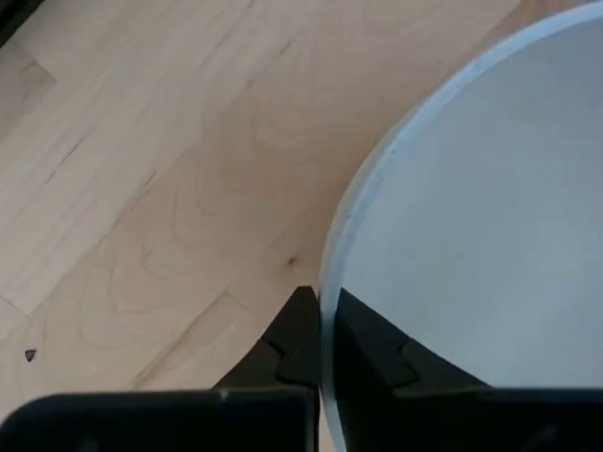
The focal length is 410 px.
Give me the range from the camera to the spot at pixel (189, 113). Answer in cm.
Approximately 13.4 centimetres
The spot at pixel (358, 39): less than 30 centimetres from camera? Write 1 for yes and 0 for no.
1
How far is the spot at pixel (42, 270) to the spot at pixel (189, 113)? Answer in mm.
Approximately 76 millimetres
